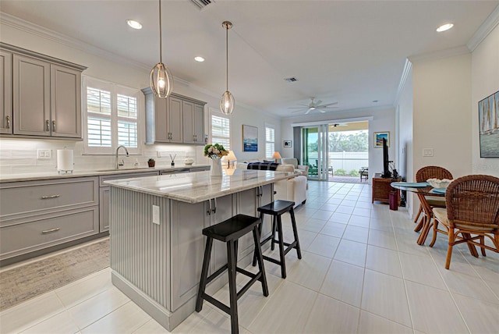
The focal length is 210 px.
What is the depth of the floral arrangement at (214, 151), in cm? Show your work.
Edge pixels: (203, 152), (228, 151)
True span: about 26.5 cm
Span in the image = sqrt((228 - 203)^2 + (152 - 151)^2) = 25 px
Distance = focal length * true span / span in the image = 210 * 26.5 / 25 = 222.6 cm
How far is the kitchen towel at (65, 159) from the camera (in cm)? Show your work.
Edge pixels: (65, 149), (65, 171)
True span: about 29.4 cm
Span in the image = 171 - 149 = 22 px
Distance = focal length * true span / span in the image = 210 * 29.4 / 22 = 280.6 cm
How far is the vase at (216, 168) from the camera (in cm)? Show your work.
Edge pixels: (216, 158), (216, 176)
True span: about 20.9 cm
Span in the image = 176 - 158 = 18 px
Distance = focal length * true span / span in the image = 210 * 20.9 / 18 = 243.8 cm
